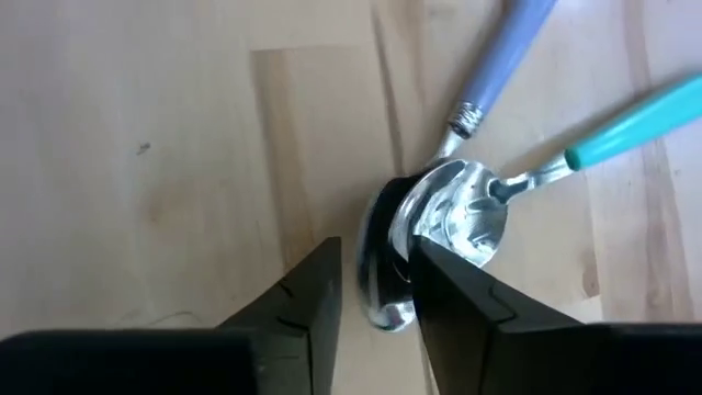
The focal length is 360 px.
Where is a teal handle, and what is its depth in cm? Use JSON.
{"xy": [671, 109], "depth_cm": 15.2}
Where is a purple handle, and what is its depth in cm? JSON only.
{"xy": [480, 98], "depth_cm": 13.2}
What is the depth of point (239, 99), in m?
0.12
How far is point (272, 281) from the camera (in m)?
0.12
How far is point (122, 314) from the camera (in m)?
0.11
